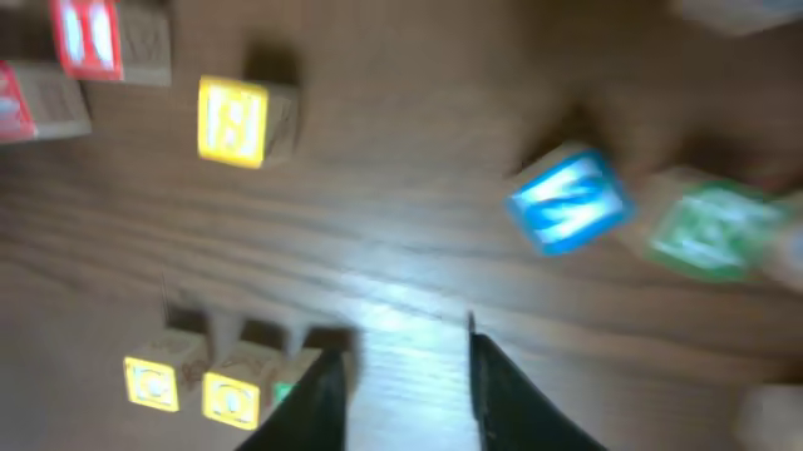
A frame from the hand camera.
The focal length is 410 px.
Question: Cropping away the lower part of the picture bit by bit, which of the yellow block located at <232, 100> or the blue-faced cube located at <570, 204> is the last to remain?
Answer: the yellow block

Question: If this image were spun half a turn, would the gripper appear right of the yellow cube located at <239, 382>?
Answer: no

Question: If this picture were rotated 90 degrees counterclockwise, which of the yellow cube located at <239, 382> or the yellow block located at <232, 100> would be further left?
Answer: the yellow block

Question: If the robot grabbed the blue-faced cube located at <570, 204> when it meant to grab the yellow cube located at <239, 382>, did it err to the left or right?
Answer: right

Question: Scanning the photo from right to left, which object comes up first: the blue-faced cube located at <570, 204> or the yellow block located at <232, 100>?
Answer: the blue-faced cube

